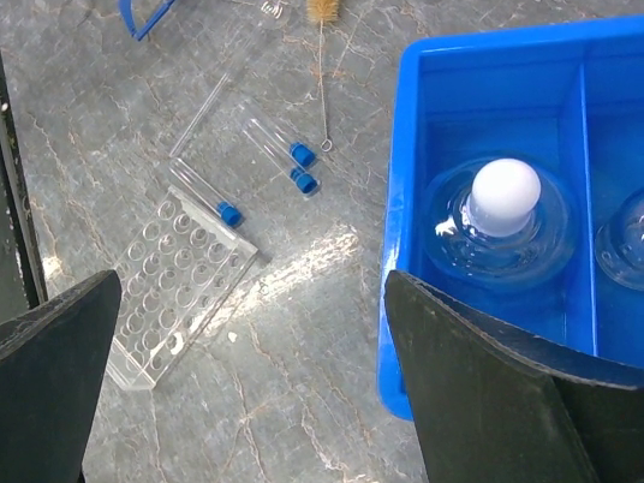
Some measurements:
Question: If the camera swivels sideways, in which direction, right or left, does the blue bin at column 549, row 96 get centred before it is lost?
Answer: Right

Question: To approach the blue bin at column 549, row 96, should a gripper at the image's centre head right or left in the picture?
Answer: Right

